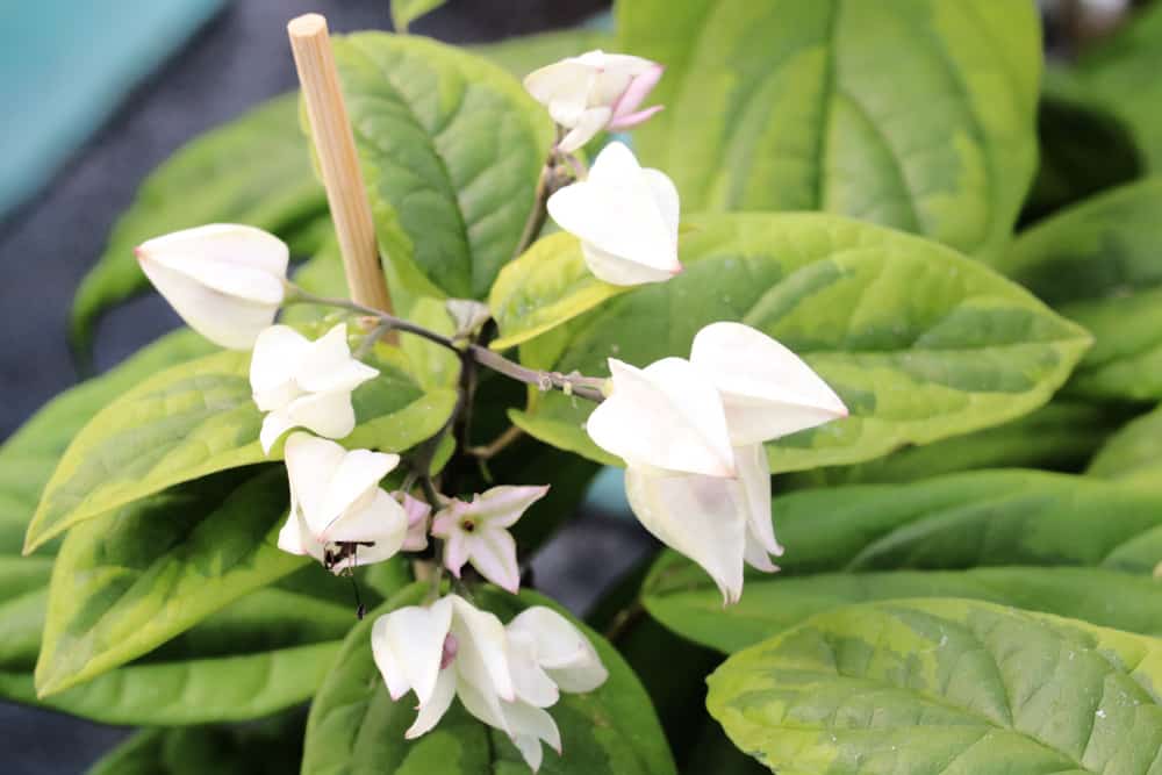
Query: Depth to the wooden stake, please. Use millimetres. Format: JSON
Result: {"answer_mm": 278}
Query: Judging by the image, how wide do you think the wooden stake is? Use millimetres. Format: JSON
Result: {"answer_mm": 5}
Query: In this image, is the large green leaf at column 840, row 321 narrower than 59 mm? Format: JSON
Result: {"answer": true}
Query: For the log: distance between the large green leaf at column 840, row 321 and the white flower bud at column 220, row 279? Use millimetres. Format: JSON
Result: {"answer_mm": 105}
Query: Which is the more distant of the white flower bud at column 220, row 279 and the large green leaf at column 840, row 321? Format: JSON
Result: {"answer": "large green leaf"}
